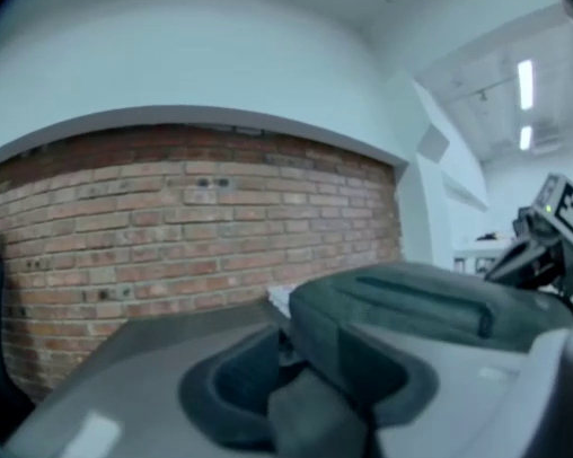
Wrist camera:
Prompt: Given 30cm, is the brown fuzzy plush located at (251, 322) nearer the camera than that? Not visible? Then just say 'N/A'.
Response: N/A

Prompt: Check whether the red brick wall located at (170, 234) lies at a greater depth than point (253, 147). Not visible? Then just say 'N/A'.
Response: no

